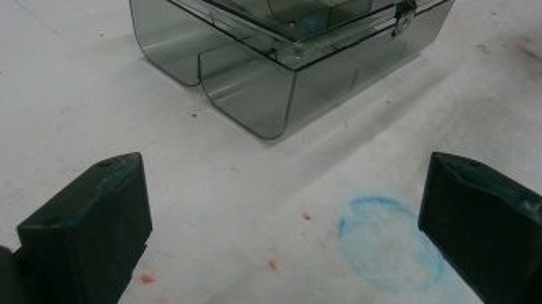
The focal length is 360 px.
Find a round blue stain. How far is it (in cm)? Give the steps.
Location: (390, 255)
Endpoints: (355, 199), (414, 290)
Size in pixels = sqrt((414 - 355)^2 + (290 - 199)^2) = 108 px
True size: about 4.7 cm
Distance = focal length * true size / size in pixels = 360 * 4.7 / 108 = 15.7 cm
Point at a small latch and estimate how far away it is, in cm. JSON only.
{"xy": [403, 22], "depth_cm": 20.7}
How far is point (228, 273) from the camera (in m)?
0.132
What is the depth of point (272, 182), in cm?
16.6
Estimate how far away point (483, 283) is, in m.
0.079
